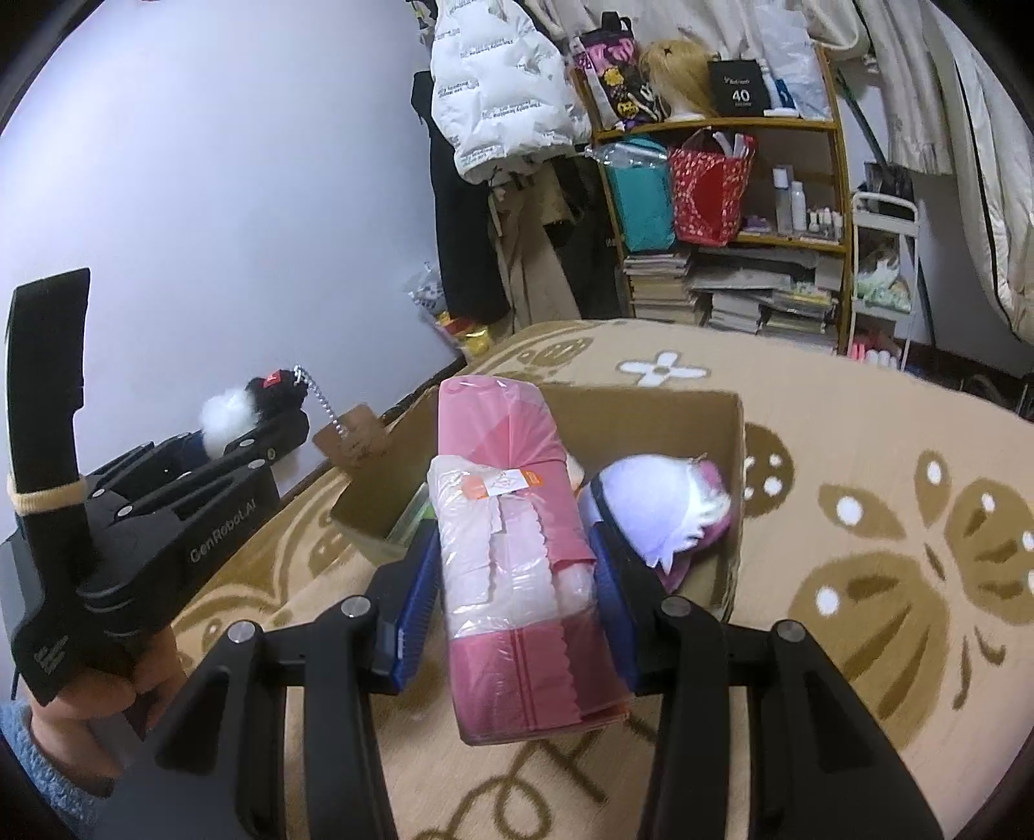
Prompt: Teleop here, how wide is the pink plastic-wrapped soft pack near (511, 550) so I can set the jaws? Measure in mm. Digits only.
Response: 41

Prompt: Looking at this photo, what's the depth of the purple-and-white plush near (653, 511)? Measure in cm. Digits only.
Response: 17.0

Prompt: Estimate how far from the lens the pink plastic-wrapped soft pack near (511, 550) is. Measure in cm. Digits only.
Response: 10.4

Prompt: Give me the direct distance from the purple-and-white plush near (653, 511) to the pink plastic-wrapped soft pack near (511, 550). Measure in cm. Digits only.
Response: 9.2

